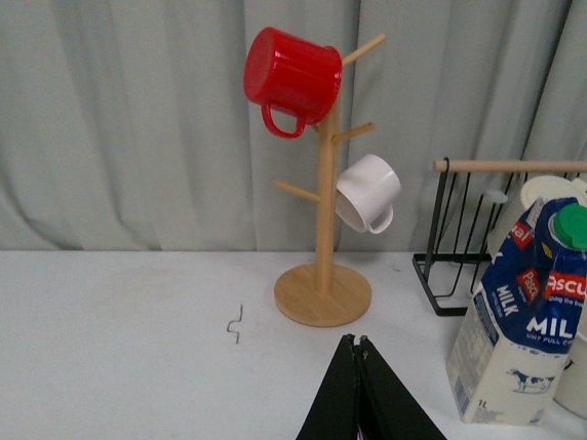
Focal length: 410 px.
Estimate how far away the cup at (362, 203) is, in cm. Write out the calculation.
Physical span ≈ 9.2 cm
Edges: (355, 230), (377, 157)
Span in pixels = √((377 - 355)² + (230 - 157)²) = 76 px
Distance = focal length · physical span / span in pixels = 410 · 9.2 / 76 = 49.6 cm
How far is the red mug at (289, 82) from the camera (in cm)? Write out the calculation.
Physical span ≈ 8.6 cm
Edges: (273, 133), (304, 39)
Span in pixels = √((304 - 273)² + (133 - 39)²) = 99 px
Distance = focal length · physical span / span in pixels = 410 · 8.6 / 99 = 35.6 cm
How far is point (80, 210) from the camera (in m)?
0.578
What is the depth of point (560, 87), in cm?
48.5
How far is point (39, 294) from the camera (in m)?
0.542
